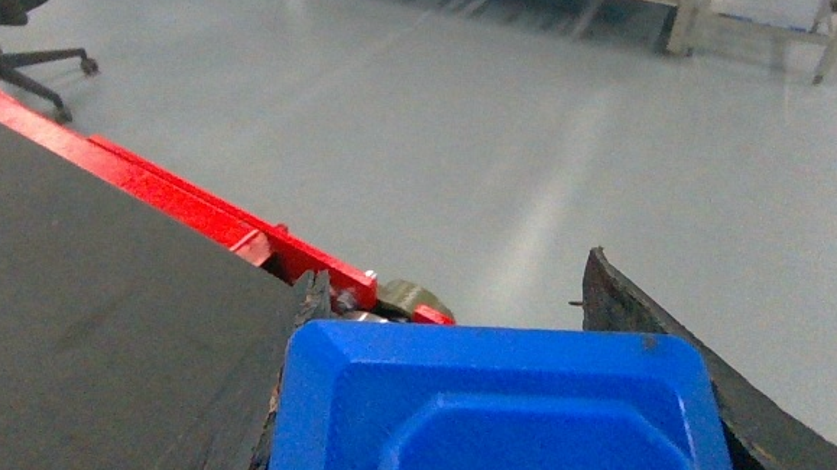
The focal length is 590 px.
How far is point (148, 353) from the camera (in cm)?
35.5
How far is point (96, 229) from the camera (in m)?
0.443
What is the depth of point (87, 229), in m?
0.444
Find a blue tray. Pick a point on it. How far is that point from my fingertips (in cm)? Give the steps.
Where the fingertips would meet: pixel (452, 293), depth ≈ 10.0 cm
Blue tray: pixel (393, 407), depth ≈ 6.0 cm
Ahead = object depth − fingertip depth = 6.0 − 10.0 = -4.0 cm
Right of the fingertips ≈ -1.0 cm
Down from the fingertips ≈ 0.3 cm
Distance = √(ahead² + right² + down²) = √((-4.0)² + (-1.0)² + 0.3²) = 4.1 cm
